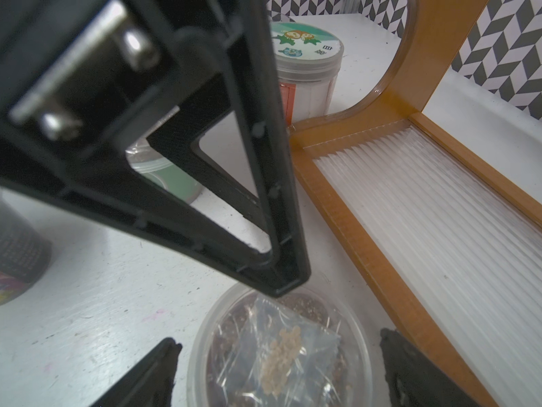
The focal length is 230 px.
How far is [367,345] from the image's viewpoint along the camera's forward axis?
14.3 cm

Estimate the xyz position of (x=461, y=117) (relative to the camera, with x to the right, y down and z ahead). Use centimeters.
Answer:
(27.6, -11.7, 34.6)

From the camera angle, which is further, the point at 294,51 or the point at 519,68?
the point at 519,68

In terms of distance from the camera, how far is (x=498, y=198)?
239mm

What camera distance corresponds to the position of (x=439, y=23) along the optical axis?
202mm

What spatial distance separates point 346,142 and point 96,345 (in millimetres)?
267

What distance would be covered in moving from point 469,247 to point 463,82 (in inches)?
14.25

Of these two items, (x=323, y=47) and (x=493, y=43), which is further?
(x=493, y=43)

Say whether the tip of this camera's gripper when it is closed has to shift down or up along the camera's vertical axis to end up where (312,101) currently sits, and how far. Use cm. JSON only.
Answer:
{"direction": "up", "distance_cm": 13.9}

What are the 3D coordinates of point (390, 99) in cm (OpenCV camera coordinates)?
(12.4, -10.0, 24.6)

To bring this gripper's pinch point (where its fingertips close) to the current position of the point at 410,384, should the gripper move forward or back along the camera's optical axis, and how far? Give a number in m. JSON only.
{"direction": "back", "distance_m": 0.023}

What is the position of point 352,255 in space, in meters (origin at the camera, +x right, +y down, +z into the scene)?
(0.058, 0.035, 0.162)

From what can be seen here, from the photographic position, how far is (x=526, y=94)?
14.59 inches

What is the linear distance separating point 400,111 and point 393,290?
207 mm

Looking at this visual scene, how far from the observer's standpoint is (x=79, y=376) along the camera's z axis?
11.9 cm

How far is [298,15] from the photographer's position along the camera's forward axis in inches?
22.00

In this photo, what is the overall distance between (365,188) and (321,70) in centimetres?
10.9

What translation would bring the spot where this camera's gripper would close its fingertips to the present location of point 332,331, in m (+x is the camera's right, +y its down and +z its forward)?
(0.038, 0.023, 0.053)

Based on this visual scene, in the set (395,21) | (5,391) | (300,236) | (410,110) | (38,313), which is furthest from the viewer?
(395,21)

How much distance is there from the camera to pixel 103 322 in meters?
0.14

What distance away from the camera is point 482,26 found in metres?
0.40

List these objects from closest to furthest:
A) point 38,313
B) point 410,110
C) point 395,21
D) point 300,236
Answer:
1. point 300,236
2. point 38,313
3. point 410,110
4. point 395,21

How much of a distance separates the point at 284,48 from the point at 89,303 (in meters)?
0.23

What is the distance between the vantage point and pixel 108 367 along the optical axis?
12.3 centimetres

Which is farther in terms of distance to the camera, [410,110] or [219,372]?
[410,110]

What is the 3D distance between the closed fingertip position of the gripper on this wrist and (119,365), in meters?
0.10

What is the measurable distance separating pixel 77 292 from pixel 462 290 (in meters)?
0.28
